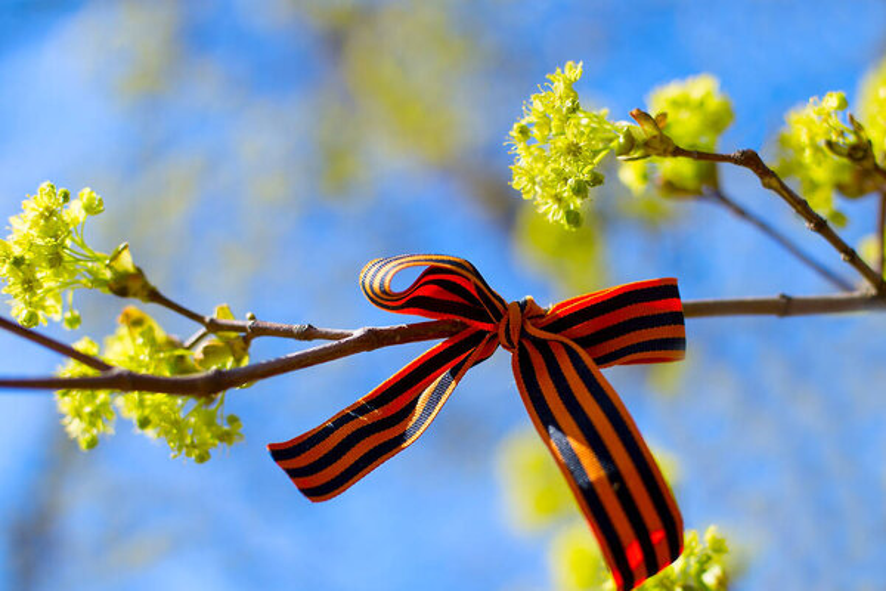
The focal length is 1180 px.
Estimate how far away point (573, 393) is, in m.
0.371
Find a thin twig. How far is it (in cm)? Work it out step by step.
Position in the image: (248, 325)
Edge pixels: (148, 300), (352, 334)
Span in the image = sqrt((352 - 148)**2 + (334 - 300)**2) = 207 px
Physical span ~ 7.0 cm
Distance from the camera = focal length * physical span / span in the image = 1180 * 7.0 / 207 = 39.9 cm
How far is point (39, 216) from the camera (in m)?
0.407
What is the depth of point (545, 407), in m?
0.373
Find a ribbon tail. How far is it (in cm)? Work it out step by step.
Position in the image: (380, 420)
Edge pixels: (294, 482), (489, 337)
Span in the image = sqrt((489 - 294)**2 + (482 - 337)**2) = 243 px
Physical span ~ 8.0 cm
Distance from the camera = focal length * physical span / span in the image = 1180 * 8.0 / 243 = 38.8 cm
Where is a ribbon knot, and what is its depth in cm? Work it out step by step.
Position in the image: (517, 321)
Edge pixels: (501, 344), (532, 299)
Span in the image = sqrt((532 - 501)**2 + (344 - 299)**2) = 55 px
Physical span ~ 1.8 cm
Distance from the camera = focal length * physical span / span in the image = 1180 * 1.8 / 55 = 38.6 cm
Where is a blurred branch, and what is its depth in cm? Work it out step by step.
Position in the image: (777, 238)
Edge pixels: (706, 191), (852, 290)
Span in the image = sqrt((852 - 706)**2 + (290 - 191)**2) = 176 px
Physical span ~ 7.7 cm
Distance from the camera = focal length * physical span / span in the image = 1180 * 7.7 / 176 = 51.6 cm
